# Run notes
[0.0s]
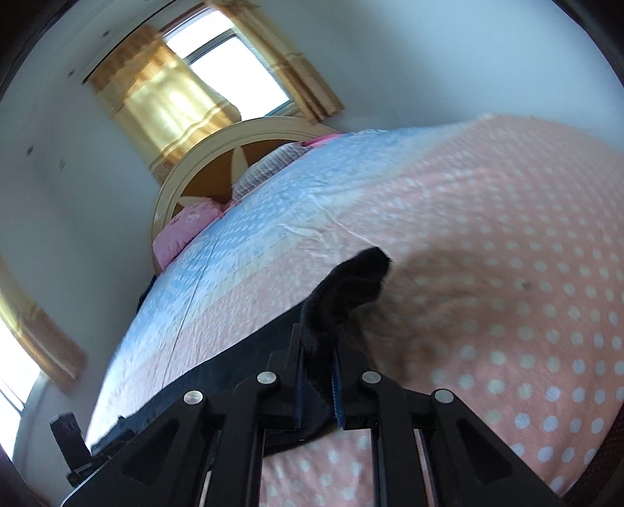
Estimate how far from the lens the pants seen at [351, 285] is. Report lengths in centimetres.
15.0 cm

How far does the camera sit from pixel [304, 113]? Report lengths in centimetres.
155.6 cm

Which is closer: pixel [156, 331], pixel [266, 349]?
pixel [266, 349]

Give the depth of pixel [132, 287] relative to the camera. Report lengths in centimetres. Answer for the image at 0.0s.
191.1 cm

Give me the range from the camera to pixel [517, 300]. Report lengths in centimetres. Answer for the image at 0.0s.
12.1 cm

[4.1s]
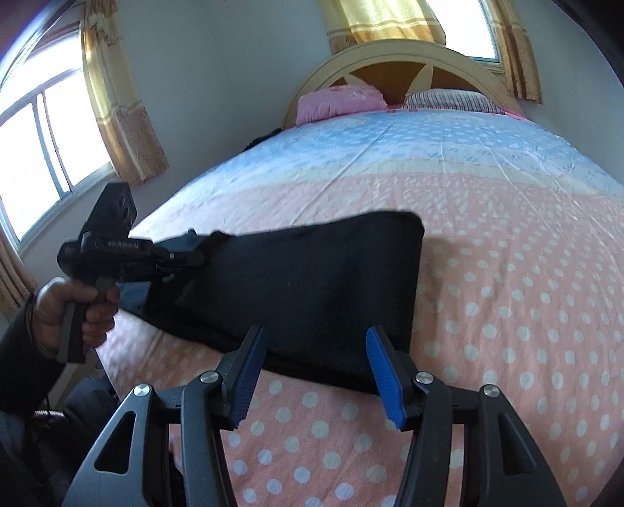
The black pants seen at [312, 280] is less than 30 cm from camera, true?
yes

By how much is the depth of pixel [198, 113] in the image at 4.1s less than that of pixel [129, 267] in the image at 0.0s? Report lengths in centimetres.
30.3 cm

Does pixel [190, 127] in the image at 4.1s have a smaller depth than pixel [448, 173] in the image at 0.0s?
no

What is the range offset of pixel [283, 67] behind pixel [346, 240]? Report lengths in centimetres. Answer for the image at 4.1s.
128.4 cm

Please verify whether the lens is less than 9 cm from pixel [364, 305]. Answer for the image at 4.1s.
no

